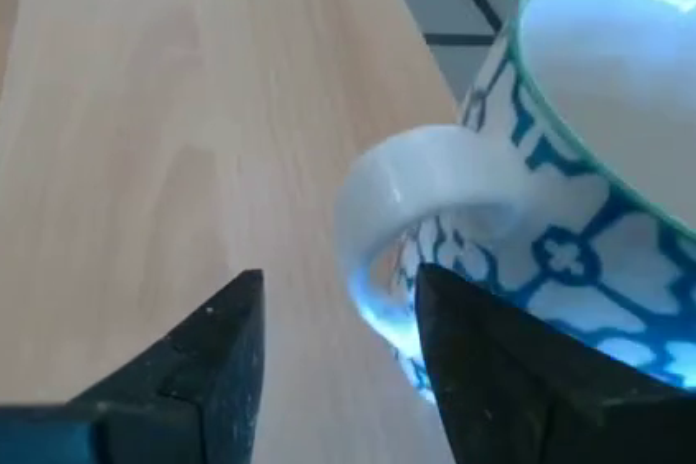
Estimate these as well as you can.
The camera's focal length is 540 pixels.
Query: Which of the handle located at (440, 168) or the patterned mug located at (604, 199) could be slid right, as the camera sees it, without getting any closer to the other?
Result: the patterned mug
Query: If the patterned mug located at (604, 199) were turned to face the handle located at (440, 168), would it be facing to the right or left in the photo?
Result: left
